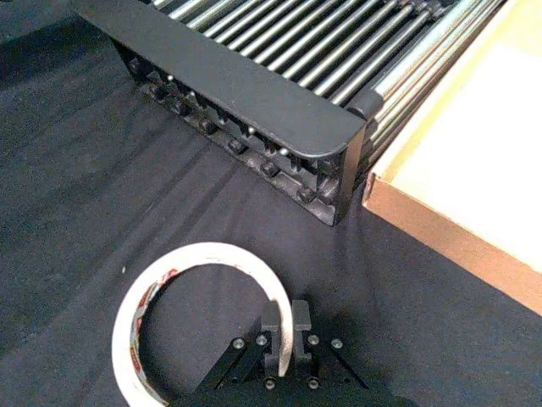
What is the depth value of the surface at (339, 256) (centimetres)?
20.4
What's the distance from my viewpoint to the surface at (368, 145) (centimetres)?
17.2
Distance of the surface at (417, 56) from the lens (centimetres)?
17.0
How far away from the viewer does the surface at (500, 52) sit (centimetres)?
27.0
How far is it from the surface at (385, 348) over to the surface at (245, 158) (centimetres)?
15.2
